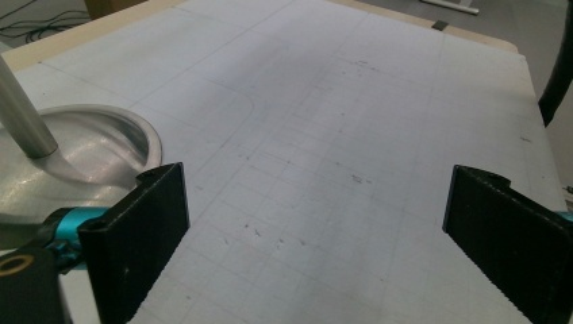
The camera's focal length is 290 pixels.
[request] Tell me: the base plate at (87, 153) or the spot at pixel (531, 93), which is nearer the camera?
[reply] base plate at (87, 153)
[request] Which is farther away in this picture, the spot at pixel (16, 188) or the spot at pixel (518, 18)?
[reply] spot at pixel (518, 18)
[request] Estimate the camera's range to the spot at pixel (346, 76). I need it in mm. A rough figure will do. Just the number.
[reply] 347
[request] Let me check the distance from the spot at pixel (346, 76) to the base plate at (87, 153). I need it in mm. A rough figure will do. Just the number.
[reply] 273
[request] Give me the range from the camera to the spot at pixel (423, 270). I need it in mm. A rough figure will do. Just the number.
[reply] 188
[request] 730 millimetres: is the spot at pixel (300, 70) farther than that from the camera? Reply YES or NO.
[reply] NO
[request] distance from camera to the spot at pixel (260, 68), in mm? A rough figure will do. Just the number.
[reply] 340
